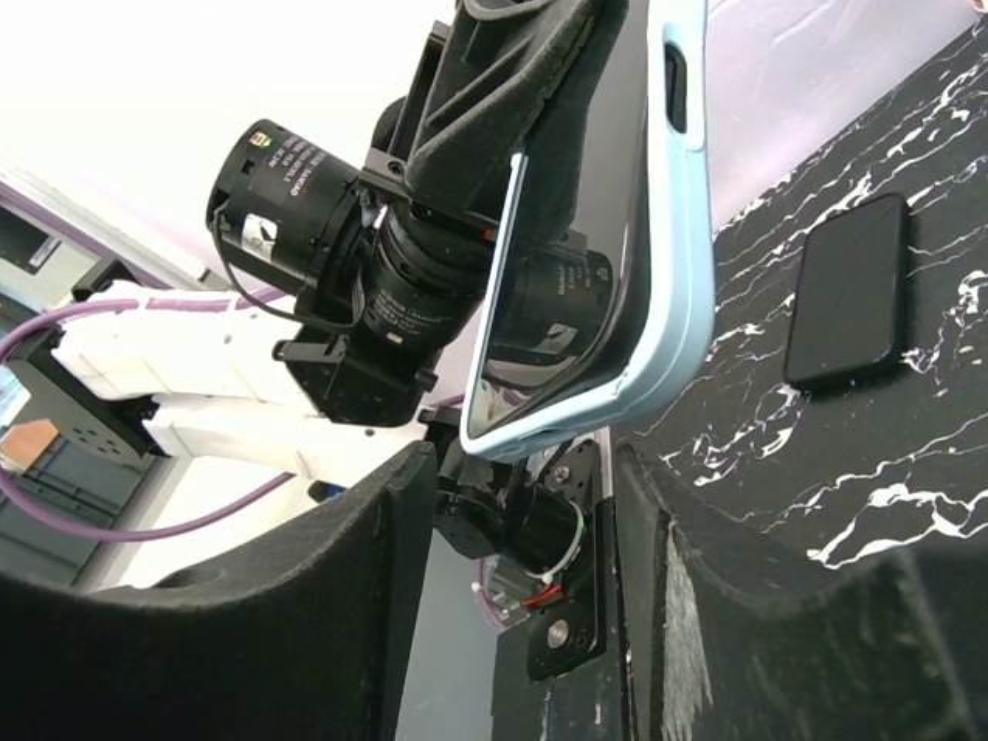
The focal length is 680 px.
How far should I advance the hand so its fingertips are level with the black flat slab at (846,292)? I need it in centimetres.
Close to 24.0 centimetres.
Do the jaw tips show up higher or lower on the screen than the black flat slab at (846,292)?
In the image, the jaw tips appear lower than the black flat slab at (846,292).
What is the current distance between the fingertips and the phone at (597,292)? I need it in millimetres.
That's about 53 millimetres.
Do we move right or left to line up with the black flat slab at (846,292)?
Right.
